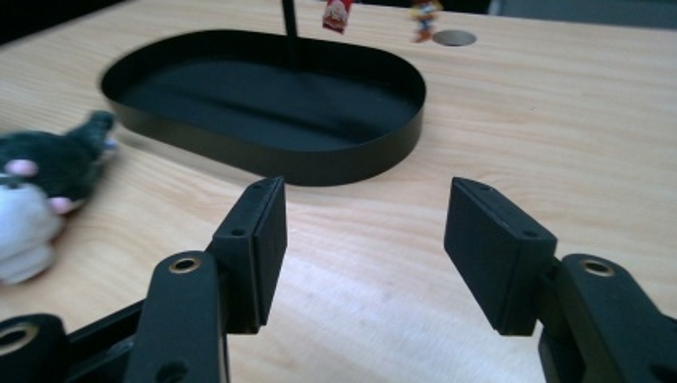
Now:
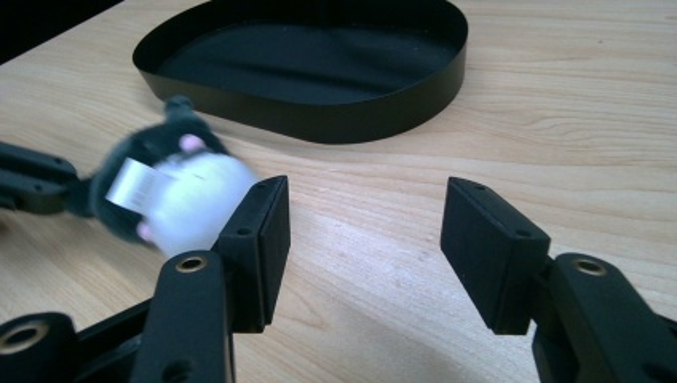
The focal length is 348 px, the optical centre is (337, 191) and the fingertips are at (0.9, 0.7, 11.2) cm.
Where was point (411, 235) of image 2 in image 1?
[374, 277]
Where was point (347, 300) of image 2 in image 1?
[316, 340]
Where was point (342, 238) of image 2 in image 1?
[311, 279]
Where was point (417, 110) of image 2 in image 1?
[382, 160]
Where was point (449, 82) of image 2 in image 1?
[410, 135]
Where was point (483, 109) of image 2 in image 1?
[437, 161]
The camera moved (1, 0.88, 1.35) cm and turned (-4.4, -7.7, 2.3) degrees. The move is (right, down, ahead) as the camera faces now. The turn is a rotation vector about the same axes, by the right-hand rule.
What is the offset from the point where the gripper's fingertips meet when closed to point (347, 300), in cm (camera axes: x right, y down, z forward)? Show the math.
Same point in image 1: (316, 340)
Lens distortion: small
Corrected for the turn = (316, 340) rotated by (4.4, 7.7, -2.3) degrees = (368, 309)
Disparity in x = 368 - 347 = 21 px
Pixels from centre = 368 - 337 = 31 px
Depth = (focal length × move right - pixels from centre × move ahead) / disparity = (348 × 1 - 31 × 1.35) / 21 = (348 - 41.85) / 21 = 306.15 / 21 = 14.6 cm
Right of the camera = (x - centre x) × depth / focal length = (347 - 337) × 14.6 / 348 = 0.4 cm
Down from the camera = (y - centre y) × depth / focal length = (300 - 191) × 14.6 / 348 = 4.6 cm
From the fingertips = (right, down, depth) - fingertips = (0.4, 4.6, 14.6) - (0.9, 0.7, 11.2) = (-0.5, 3.9, 3.4) cm
Between the fingers? no
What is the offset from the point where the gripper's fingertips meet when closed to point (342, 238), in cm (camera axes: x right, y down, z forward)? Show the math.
Same point in image 1: (311, 279)
Lens distortion: small
Corrected for the turn = (311, 279) rotated by (4.4, 7.7, -2.3) degrees = (361, 251)
Disparity in x = 361 - 342 = 19 px
Pixels from centre = 361 - 337 = 24 px
Depth = (focal length × move right - pixels from centre × move ahead) / disparity = (348 × 1 - 24 × 1.35) / 19 = (348 - 32.4) / 19 = 315.6 / 19 = 16.6 cm
Right of the camera = (x - centre x) × depth / focal length = (342 - 337) × 16.6 / 348 = 0.2 cm
Down from the camera = (y - centre y) × depth / focal length = (238 - 191) × 16.6 / 348 = 2.2 cm
From the fingertips = (right, down, depth) - fingertips = (0.2, 2.2, 16.6) - (0.9, 0.7, 11.2) = (-0.7, 1.5, 5.4) cm
Between the fingers? no
